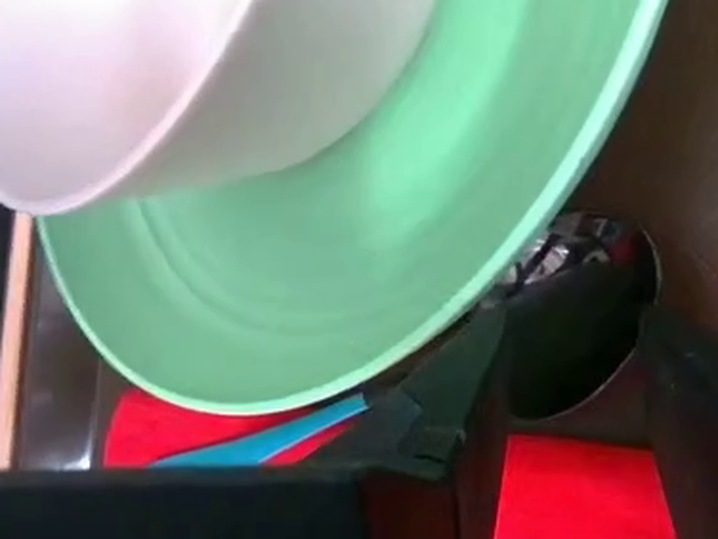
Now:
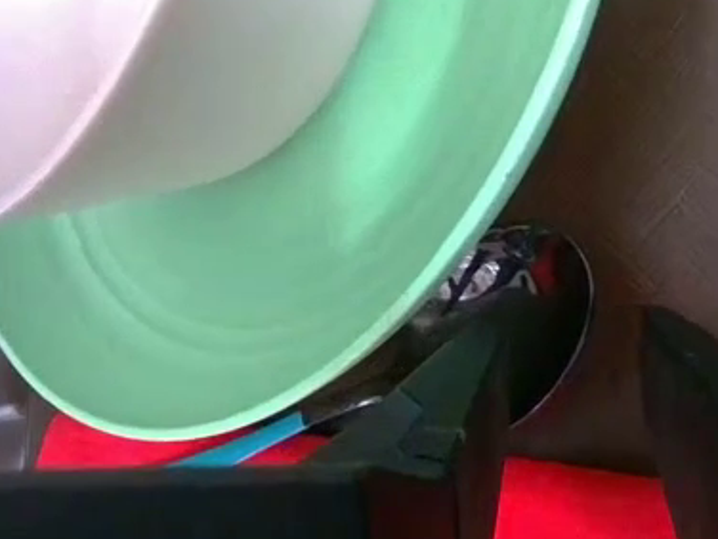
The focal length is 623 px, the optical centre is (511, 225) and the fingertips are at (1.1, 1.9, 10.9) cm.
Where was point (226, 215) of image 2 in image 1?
[286, 202]
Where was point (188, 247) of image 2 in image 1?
[248, 232]
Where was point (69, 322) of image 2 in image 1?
[136, 297]
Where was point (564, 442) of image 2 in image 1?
[623, 419]
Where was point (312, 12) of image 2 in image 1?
[380, 12]
